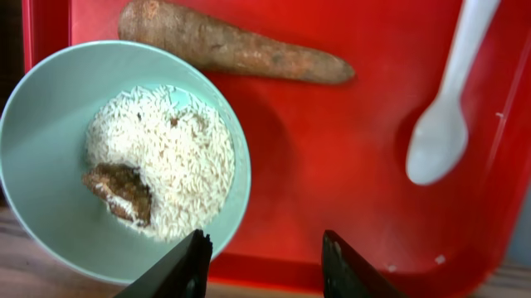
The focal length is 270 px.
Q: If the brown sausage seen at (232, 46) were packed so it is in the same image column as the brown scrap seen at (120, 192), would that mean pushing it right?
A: No.
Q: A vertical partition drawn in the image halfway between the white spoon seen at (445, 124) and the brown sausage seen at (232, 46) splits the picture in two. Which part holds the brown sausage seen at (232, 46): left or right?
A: Left.
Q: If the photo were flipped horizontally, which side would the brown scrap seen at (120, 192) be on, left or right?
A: Right.
